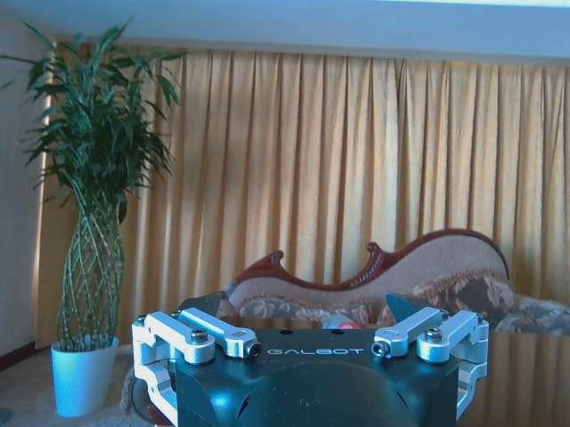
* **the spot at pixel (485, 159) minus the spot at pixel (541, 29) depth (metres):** 0.58
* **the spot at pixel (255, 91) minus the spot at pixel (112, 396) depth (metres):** 0.65
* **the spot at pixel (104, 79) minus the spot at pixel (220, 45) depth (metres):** -0.58
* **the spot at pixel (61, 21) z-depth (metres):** 2.27
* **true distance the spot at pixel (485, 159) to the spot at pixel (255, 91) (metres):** 1.83
